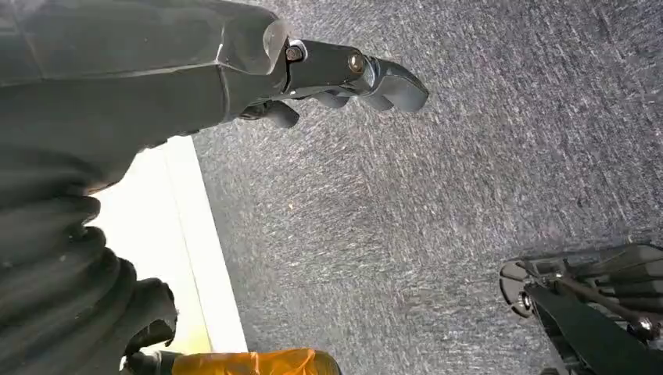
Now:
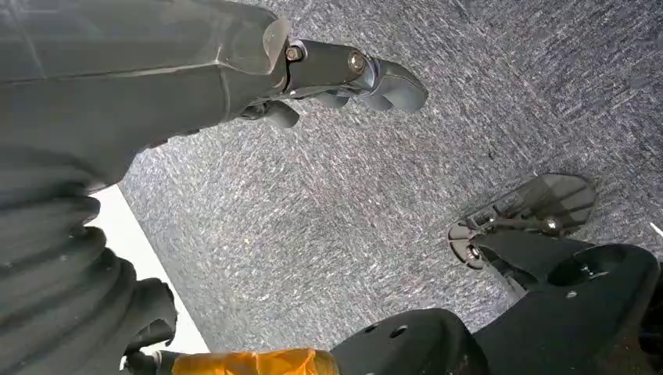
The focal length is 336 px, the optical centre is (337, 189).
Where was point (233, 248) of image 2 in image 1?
[276, 208]
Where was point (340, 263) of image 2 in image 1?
[376, 258]
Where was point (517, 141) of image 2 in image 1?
[621, 196]
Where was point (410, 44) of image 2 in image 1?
[523, 50]
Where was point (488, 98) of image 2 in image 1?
[600, 137]
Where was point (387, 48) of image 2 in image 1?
[495, 50]
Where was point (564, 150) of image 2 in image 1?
out of view
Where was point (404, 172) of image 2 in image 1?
[472, 189]
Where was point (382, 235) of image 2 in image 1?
[428, 246]
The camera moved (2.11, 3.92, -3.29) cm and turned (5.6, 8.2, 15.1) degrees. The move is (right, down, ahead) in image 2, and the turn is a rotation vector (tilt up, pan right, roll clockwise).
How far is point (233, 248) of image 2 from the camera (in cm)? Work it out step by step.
In image 1: (276, 208)
Lens distortion: small
With the camera's turn undone = (276, 208) rotated by (-5.6, -8.2, -15.1) degrees = (236, 265)
Shift in y = 265 - 248 = 17 px
Pixels from centre = 265 - 189 = 76 px
Depth = (focal length * move down - pixels from centre * move ahead) / shift = (336 * 3.92 - 76 * (-3.29)) / 17 = (1317.12 - (-250.04)) / 17 = 1567.16 / 17 = 92.2 cm
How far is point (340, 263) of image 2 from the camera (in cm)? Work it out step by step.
In image 1: (376, 258)
Lens distortion: small
With the camera's turn undone = (376, 258) rotated by (-5.6, -8.2, -15.1) degrees = (350, 285)
Shift in y = 285 - 263 = 22 px
Pixels from centre = 285 - 189 = 96 px
Depth = (focal length * move down - pixels from centre * move ahead) / shift = (336 * 3.92 - 96 * (-3.29)) / 22 = (1317.12 - (-315.84)) / 22 = 1632.96 / 22 = 74.2 cm
